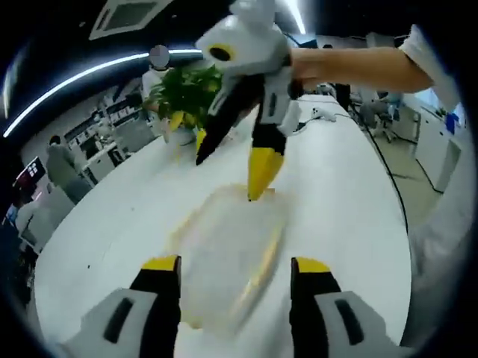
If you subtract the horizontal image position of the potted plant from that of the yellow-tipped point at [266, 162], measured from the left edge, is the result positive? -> Yes.
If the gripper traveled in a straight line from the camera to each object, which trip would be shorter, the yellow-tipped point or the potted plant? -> The yellow-tipped point.
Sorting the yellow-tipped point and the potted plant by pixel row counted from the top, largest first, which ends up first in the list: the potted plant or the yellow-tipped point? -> The yellow-tipped point.
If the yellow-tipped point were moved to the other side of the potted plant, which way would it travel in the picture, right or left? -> Left.
